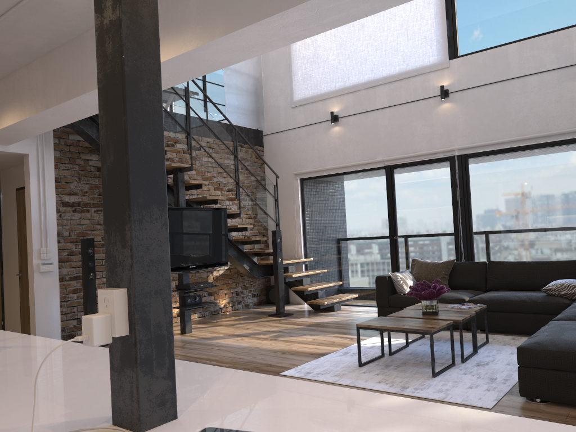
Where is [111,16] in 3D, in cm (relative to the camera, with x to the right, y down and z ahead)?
(-38, -44, 106)

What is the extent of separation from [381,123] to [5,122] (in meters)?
4.76

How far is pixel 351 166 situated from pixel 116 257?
6.62 meters

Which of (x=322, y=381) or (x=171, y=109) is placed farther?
(x=171, y=109)

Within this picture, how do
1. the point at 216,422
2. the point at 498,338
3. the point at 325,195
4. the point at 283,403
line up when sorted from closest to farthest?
the point at 216,422 < the point at 283,403 < the point at 498,338 < the point at 325,195

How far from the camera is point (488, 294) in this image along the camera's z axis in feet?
17.3

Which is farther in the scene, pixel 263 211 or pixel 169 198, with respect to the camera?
pixel 263 211

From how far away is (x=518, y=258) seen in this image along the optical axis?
20.1ft

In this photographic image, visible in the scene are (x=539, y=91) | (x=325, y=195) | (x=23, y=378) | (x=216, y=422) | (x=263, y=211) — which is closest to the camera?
(x=216, y=422)

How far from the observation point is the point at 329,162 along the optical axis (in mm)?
7739

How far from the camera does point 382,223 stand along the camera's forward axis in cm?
726

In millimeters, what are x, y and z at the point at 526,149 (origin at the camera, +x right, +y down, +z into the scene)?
(2896, -895, 6049)

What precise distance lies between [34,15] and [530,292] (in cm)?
512

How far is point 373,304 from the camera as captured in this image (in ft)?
24.2

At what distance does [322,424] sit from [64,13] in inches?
131

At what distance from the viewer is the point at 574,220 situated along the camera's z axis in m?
5.76

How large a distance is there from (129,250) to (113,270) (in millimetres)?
74

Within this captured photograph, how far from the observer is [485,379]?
3549 mm

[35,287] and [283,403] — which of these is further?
[35,287]

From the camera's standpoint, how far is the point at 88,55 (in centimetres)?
361

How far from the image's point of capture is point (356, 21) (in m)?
7.40

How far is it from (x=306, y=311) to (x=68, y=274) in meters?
3.27

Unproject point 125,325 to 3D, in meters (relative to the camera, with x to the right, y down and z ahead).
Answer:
(-0.34, 0.21, 1.03)
